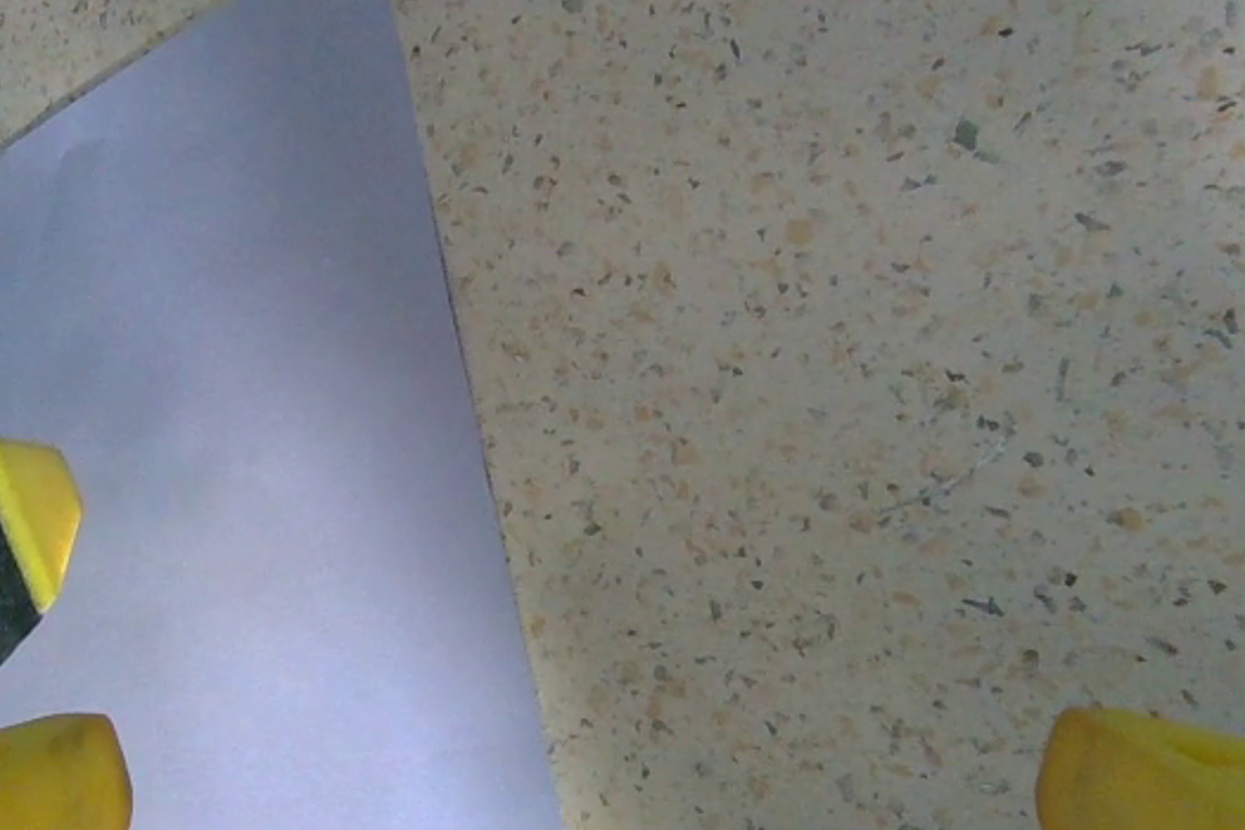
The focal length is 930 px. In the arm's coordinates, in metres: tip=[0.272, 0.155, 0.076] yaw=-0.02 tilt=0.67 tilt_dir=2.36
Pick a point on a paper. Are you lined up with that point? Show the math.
Paper: at (186, 288)
Going straight down, the gripper lands at: (780, 620)
Error right in the image: about -0.141 m
Error up in the image: about 0.063 m
Image right, in the arm's axes = (cos(yaw), sin(yaw)) = (cos(-0.02), sin(-0.02)) = (1.000, -0.020)
Image up, in the arm's axes = (-sin(yaw), cos(yaw)) = (0.020, 1.000)
Move = error right * image right + error up * image up = -0.141 * (1.000, -0.020) + 0.063 * (0.020, 1.000) = (-0.140, 0.066) m
New position = tip + move = (0.272, 0.155) + (-0.140, 0.066) = (0.132, 0.221) m
Distance to move = sqrt((-0.140)^2 + 0.066^2) = 0.155 m
Lined up (within 0.02 m)? 0.155 >= 0.02, so no
